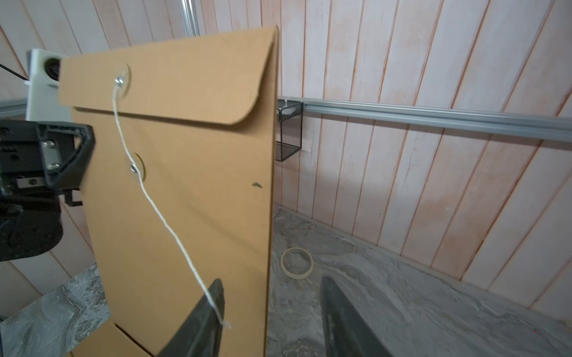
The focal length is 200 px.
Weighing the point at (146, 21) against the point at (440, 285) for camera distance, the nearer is the point at (440, 285).
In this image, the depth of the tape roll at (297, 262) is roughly 58.0 cm.
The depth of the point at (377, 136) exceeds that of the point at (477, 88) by 14.4 cm.
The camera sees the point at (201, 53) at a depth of 11.1 cm.
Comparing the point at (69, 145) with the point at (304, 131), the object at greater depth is the point at (304, 131).
